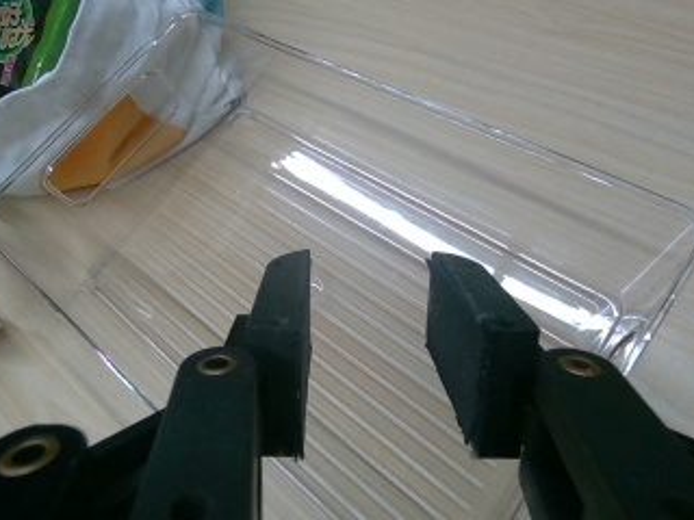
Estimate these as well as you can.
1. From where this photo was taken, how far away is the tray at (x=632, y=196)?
23.8 cm.
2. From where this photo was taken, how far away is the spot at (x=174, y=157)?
31.0 cm.
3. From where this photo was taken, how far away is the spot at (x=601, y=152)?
25.1 cm.
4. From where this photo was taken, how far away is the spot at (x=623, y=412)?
6.1 cm.
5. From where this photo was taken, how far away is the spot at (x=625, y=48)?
27.6 cm.
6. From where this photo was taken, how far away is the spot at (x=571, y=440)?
5.9 cm.
